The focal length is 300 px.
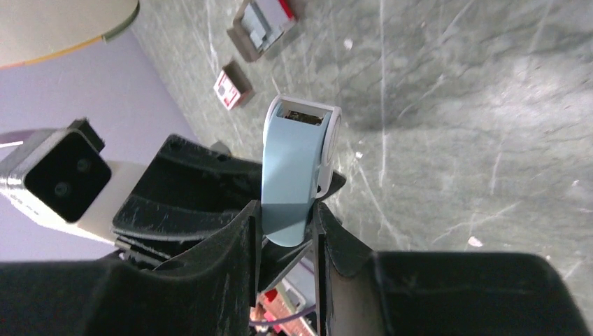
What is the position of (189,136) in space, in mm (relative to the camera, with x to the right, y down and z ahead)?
(-279, -73, 749)

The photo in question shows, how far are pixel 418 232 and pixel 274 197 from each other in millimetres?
172

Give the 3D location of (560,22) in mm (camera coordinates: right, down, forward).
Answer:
(95, -53, 111)

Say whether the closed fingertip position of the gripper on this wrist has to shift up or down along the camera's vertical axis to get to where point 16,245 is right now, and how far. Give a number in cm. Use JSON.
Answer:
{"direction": "down", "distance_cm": 14.0}

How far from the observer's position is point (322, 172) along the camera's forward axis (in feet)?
0.453

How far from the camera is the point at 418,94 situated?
17.7 cm

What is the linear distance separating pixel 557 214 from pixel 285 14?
19.9 cm

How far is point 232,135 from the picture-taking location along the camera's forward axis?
0.510 m

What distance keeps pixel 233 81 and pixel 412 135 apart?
8.61 inches

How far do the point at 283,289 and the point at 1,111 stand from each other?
2.572 ft

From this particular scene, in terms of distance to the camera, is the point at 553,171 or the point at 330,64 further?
the point at 330,64

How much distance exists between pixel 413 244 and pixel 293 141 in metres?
0.203

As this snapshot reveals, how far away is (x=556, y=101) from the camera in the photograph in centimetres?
12.5

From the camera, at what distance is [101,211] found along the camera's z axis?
184mm

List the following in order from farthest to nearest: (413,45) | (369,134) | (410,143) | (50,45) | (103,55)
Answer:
(103,55)
(50,45)
(369,134)
(410,143)
(413,45)

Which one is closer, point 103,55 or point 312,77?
point 312,77

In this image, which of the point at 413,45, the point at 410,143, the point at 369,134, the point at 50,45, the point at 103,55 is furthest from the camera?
the point at 103,55

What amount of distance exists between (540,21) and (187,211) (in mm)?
187

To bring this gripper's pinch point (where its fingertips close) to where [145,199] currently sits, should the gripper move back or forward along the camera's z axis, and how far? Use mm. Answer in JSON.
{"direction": "forward", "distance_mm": 29}

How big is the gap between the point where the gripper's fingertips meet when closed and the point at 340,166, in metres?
0.151

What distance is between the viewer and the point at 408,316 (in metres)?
0.029

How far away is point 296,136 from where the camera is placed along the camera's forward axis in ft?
0.383

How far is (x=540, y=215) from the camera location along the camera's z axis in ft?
0.525

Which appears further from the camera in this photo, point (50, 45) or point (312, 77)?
point (50, 45)

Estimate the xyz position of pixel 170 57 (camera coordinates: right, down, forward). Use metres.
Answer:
(-0.232, -0.192, 0.534)

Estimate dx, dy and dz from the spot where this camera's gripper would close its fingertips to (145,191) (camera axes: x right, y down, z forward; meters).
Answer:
(-0.091, -0.003, 0.037)

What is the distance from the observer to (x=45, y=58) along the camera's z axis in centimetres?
32.2
